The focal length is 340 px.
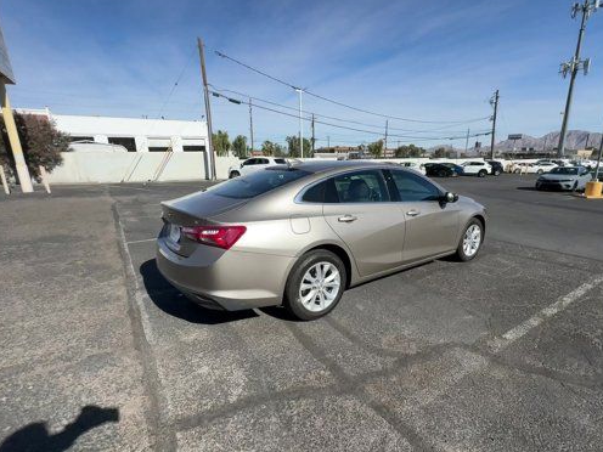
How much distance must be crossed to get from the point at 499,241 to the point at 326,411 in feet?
19.5

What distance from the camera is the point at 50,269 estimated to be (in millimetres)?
5077

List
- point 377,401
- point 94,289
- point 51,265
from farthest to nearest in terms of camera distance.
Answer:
point 51,265, point 94,289, point 377,401

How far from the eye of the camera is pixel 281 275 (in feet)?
10.1

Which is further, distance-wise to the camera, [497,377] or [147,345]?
[147,345]

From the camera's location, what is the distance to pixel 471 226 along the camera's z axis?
202 inches

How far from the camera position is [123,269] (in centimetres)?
510

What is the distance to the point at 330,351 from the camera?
2.87m

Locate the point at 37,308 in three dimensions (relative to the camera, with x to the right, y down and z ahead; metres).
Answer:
(-2.81, 0.89, 3.83)

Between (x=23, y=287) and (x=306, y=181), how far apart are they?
3764mm

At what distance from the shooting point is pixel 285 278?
3.12m

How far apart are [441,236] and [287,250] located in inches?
99.5

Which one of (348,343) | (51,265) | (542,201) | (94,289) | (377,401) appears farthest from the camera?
(542,201)

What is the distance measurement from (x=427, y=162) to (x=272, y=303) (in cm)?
3715

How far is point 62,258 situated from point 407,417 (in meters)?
5.66

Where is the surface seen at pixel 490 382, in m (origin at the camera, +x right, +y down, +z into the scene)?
(1.42, 1.17, 2.42)

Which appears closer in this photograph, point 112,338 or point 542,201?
point 112,338

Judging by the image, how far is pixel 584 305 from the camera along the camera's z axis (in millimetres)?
3658

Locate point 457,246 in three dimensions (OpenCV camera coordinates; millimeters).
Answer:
(2327, 302, 4897)

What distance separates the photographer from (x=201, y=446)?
195 centimetres

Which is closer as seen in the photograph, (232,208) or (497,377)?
(497,377)

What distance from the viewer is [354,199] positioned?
373cm

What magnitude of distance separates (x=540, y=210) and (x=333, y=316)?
10821mm
